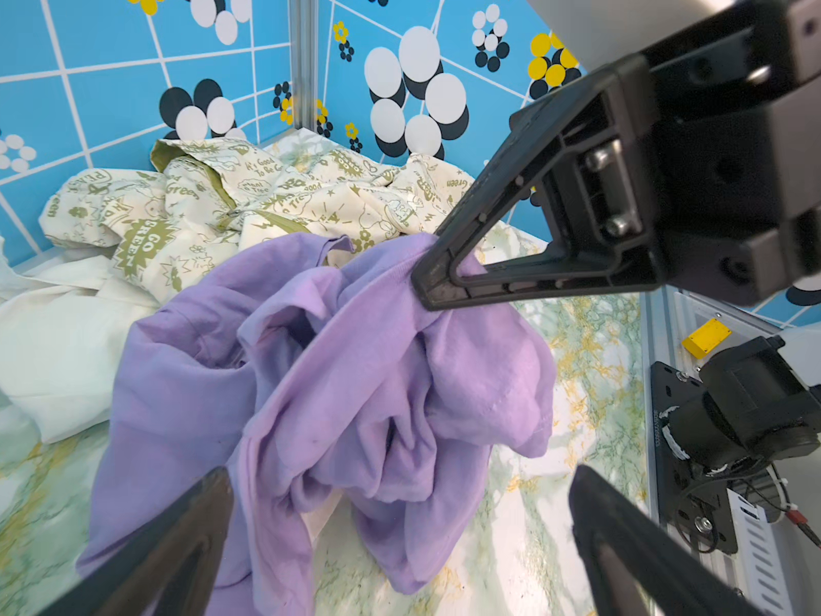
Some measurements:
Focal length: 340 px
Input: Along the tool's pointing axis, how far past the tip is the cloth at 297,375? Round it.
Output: Approx. 4 centimetres.
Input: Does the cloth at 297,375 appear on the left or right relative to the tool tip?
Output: Left.
